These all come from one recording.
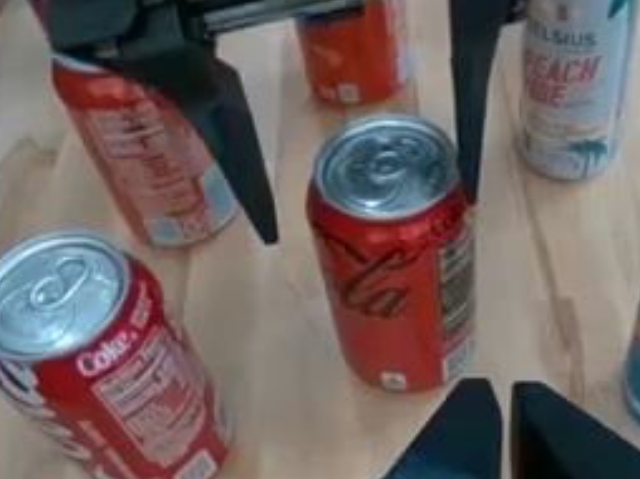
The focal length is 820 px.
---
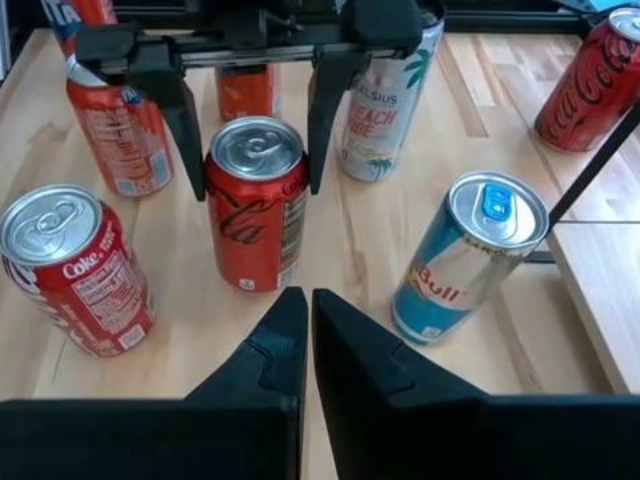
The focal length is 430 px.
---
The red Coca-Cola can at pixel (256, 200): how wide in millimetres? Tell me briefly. Looks like 58 mm.
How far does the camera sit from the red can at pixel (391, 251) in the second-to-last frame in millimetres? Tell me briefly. That's 297 mm.
